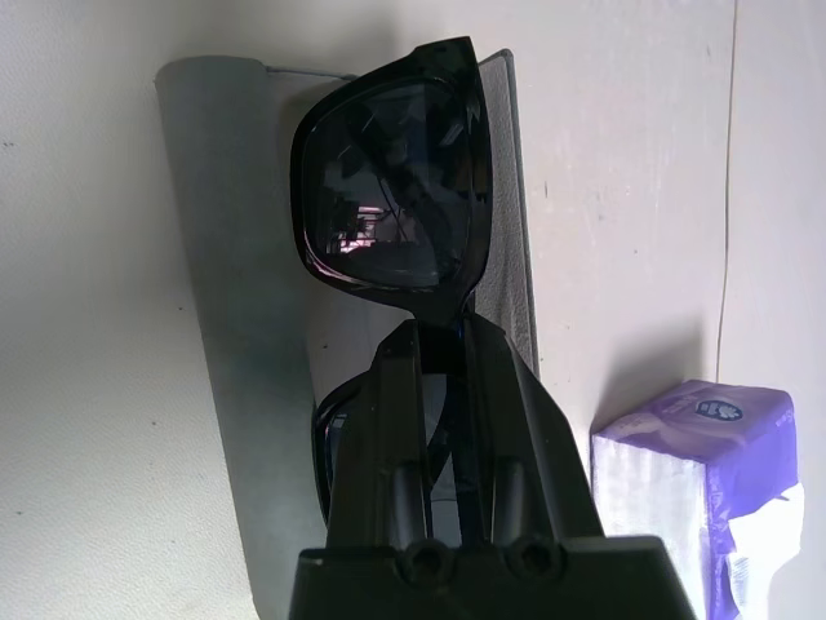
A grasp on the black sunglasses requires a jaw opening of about 5 cm.
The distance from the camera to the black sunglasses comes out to 12 cm.
